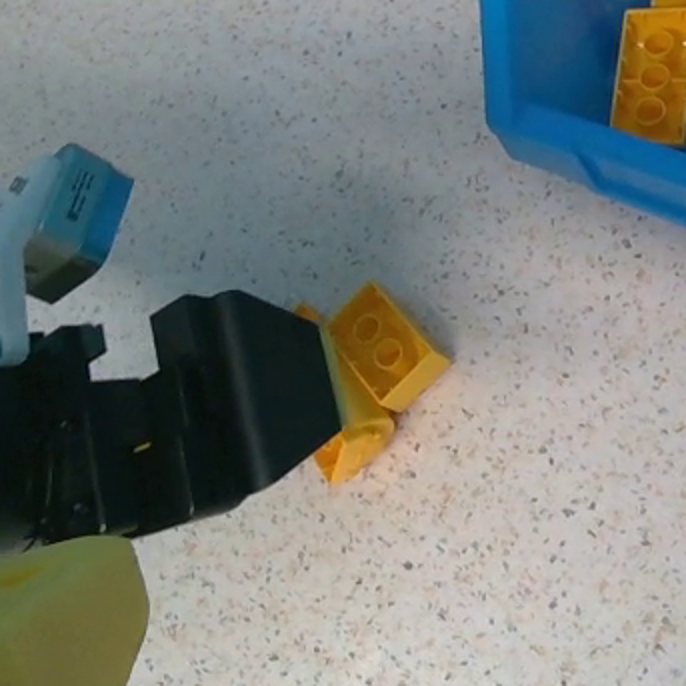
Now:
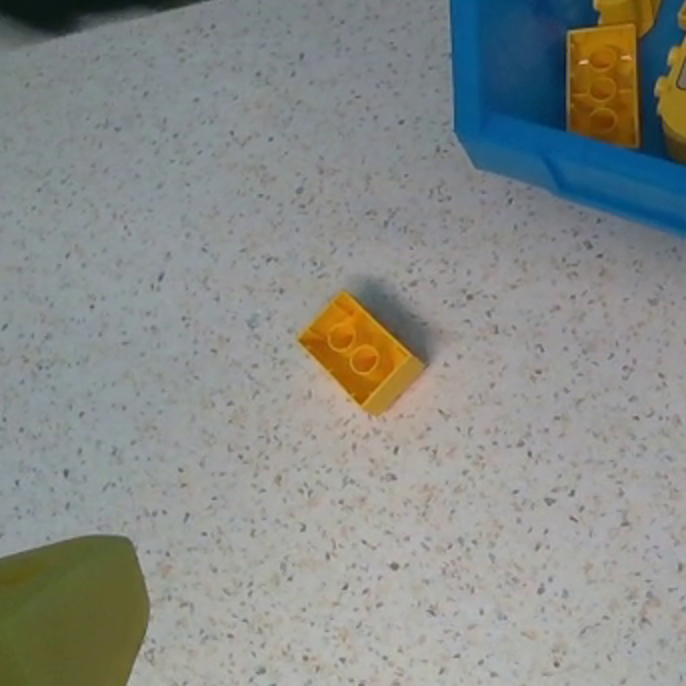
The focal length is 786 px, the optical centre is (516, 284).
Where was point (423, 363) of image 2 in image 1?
[448, 359]
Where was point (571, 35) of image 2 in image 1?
[628, 15]
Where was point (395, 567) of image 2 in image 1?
[408, 566]
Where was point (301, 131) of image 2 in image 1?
[344, 112]
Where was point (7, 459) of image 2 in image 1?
hidden
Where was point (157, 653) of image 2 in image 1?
[178, 628]
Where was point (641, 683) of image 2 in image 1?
out of view
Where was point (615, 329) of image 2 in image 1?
[648, 335]
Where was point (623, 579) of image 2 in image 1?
[638, 601]
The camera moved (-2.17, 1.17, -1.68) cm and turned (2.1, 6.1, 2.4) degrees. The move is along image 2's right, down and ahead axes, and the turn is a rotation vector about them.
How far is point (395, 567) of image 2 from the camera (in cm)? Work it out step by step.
In image 1: (408, 566)
Lens distortion: small
With the camera's turn undone = (408, 566) rotated by (-2.1, -6.1, -2.4) degrees = (332, 611)
Shift in x = 332 − 395 = -63 px
Pixels from centre = 332 − 516 = -184 px
Depth = (focal length × move right − pixels from centre × move ahead) ÷ shift = (786 × (-2.17) − (-184) × (-1.68)) ÷ (-63) = (-1705.62 − 309.12) ÷ (-63) = -2014.74 ÷ (-63) = 32.0 cm
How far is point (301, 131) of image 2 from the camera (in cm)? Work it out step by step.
In image 1: (344, 112)
Lens distortion: small
With the camera's turn undone = (344, 112) rotated by (-2.1, -6.1, -2.4) degrees = (249, 147)
Shift in x = 249 − 301 = -52 px
Pixels from centre = 249 − 516 = -267 px
Depth = (focal length × move right − pixels from centre × move ahead) ÷ shift = (786 × (-2.17) − (-267) × (-1.68)) ÷ (-52) = (-1705.62 − 448.56) ÷ (-52) = -2154.18 ÷ (-52) = 41.4 cm
